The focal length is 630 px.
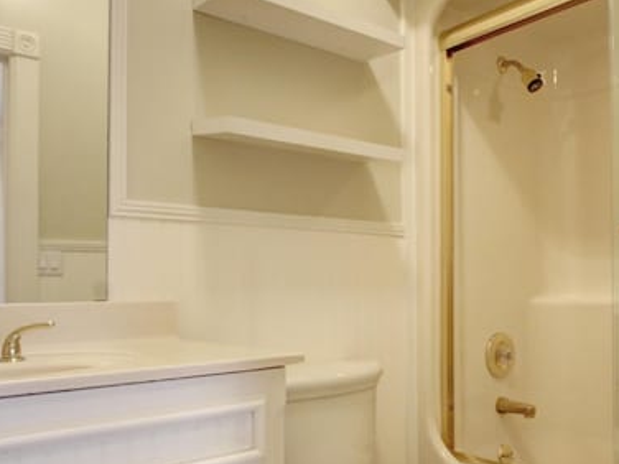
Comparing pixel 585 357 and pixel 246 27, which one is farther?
pixel 585 357

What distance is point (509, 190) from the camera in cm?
230

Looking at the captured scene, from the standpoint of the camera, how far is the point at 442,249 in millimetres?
2031

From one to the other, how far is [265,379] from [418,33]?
142 centimetres

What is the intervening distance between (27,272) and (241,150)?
24.2 inches

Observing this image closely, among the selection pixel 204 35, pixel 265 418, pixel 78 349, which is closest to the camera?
pixel 265 418

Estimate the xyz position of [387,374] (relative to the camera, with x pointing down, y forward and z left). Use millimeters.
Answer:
(456, 1986, -251)

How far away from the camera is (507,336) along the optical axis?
2198 millimetres

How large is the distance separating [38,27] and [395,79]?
1065mm

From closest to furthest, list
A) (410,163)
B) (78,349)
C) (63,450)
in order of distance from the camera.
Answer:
(63,450), (78,349), (410,163)

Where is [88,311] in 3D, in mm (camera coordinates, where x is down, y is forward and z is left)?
(177, 1424, 482)

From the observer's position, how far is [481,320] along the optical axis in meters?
2.14

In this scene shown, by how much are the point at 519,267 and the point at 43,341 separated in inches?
64.4

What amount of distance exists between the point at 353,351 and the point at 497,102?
1.06m

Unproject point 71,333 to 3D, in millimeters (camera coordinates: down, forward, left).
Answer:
(220, 1402, 510)

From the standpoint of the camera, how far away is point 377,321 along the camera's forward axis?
197 cm

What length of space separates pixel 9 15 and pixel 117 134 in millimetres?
317

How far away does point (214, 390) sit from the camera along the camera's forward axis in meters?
1.03

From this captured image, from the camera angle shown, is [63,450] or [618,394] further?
[618,394]

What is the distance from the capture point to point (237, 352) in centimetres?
116

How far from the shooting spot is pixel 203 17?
1696mm

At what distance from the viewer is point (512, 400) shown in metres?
2.15

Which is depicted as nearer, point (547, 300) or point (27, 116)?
point (27, 116)
